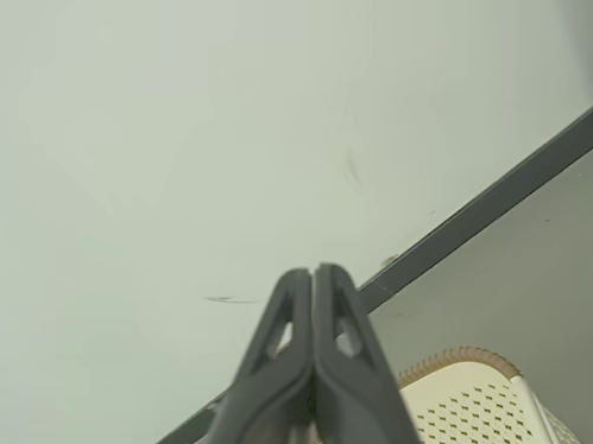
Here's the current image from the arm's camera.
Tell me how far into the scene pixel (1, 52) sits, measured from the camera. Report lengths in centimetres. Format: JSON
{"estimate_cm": 53.0}
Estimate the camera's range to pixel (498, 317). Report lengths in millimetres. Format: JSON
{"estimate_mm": 618}
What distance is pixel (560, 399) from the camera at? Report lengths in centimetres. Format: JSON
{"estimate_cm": 51.7}
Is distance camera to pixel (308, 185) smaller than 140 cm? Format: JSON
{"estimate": true}
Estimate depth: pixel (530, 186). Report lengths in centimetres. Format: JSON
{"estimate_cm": 68.4}
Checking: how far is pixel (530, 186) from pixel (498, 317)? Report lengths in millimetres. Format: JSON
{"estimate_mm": 167}
